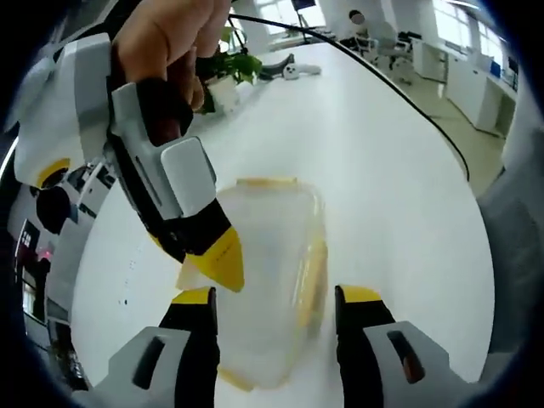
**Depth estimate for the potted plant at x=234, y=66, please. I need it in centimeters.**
The potted plant at x=234, y=66 sits about 39.5cm away.

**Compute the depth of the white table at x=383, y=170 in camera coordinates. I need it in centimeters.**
21.9cm, roughly.

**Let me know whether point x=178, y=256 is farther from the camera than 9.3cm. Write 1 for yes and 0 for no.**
1

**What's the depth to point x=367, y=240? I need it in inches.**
7.0in or so.

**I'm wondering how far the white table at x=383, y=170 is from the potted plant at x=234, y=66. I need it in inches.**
Estimated: 18.7in.

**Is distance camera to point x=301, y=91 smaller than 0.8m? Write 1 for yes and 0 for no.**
1

